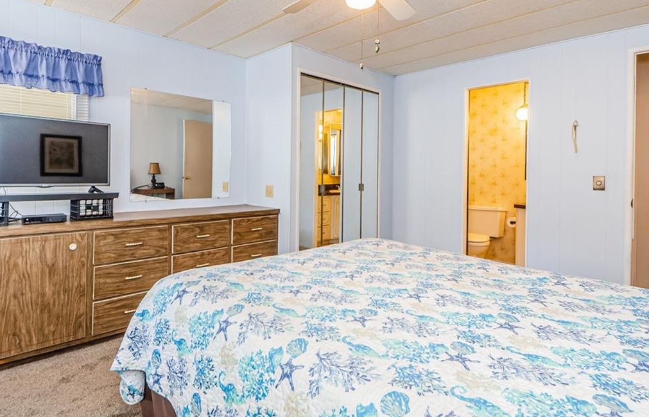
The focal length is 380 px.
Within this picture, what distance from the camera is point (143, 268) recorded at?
2.74 m

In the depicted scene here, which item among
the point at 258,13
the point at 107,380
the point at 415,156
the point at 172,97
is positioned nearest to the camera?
the point at 107,380

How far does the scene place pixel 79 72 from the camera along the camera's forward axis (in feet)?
8.77

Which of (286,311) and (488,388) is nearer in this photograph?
(488,388)

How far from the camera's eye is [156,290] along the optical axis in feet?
5.52

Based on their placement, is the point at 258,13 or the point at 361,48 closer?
the point at 258,13

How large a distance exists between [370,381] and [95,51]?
3.15 metres

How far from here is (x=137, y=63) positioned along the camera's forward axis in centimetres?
307

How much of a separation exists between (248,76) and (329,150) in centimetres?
115

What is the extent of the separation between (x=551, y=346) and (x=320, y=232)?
2.88m

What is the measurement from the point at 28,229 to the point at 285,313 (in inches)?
75.0

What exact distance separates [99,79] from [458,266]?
9.36 feet

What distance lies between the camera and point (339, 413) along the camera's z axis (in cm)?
94

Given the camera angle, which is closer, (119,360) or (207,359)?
(207,359)

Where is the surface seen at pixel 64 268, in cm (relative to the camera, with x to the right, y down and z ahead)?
(-168, 38, 238)

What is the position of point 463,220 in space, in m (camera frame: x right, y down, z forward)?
(1.43, 0.11, 4.15)

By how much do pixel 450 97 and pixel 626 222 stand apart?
1.92 metres

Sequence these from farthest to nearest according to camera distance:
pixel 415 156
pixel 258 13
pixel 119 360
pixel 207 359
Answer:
pixel 415 156
pixel 258 13
pixel 119 360
pixel 207 359

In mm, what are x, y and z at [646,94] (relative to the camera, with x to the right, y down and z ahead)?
(3003, -1091, 3738)

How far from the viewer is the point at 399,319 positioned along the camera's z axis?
133cm

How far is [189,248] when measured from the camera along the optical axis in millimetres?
2964

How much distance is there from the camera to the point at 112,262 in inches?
102

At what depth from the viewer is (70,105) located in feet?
9.08
